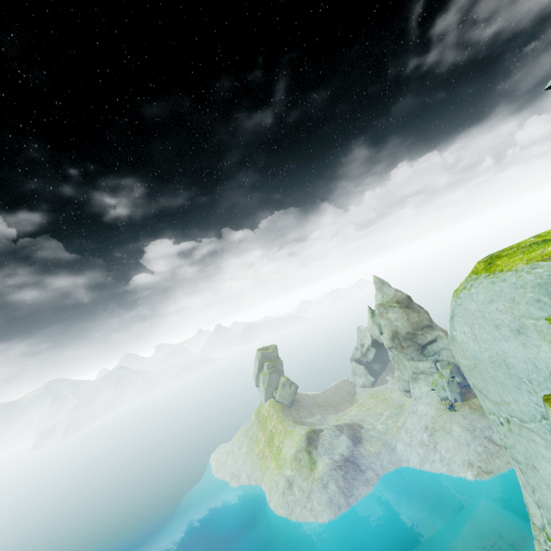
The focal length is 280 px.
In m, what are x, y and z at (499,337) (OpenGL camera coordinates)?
(2.24, -0.62, -2.76)

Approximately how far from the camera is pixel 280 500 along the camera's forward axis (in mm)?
53000

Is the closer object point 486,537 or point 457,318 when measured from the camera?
point 457,318

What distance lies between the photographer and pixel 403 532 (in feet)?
138

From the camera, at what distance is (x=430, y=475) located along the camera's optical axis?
4772cm

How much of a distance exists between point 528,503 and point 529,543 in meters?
53.9

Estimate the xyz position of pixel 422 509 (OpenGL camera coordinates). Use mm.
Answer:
(23544, -37490, -44188)

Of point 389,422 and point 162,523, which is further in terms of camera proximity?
point 162,523

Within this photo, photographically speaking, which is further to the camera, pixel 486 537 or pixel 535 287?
pixel 486 537

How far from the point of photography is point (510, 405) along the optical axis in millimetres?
2932

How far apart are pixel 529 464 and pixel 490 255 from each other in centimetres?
228

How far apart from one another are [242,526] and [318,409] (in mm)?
30910

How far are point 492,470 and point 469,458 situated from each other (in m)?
2.98

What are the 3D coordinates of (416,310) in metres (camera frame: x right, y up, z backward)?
(34.78, -8.61, -68.06)

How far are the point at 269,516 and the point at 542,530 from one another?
68.5 m

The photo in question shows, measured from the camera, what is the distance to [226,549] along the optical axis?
182 ft

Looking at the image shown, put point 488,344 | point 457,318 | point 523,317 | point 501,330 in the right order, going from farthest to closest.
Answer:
point 457,318 → point 488,344 → point 501,330 → point 523,317

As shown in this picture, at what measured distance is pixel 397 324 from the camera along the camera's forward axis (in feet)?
218

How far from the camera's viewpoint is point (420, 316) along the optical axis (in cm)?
6619

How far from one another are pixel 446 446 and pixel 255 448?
44406 millimetres

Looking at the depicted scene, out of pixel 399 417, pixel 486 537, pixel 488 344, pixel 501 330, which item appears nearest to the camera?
pixel 501 330

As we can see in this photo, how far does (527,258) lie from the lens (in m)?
2.43

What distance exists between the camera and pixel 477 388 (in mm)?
3375
